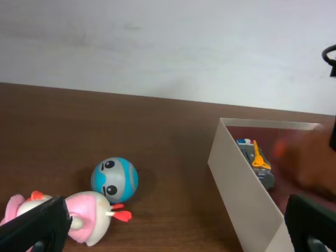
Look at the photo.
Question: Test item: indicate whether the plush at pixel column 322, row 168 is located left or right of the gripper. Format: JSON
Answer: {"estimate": "right"}

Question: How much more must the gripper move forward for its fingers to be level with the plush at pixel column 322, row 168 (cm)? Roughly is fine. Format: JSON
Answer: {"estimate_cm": 18}

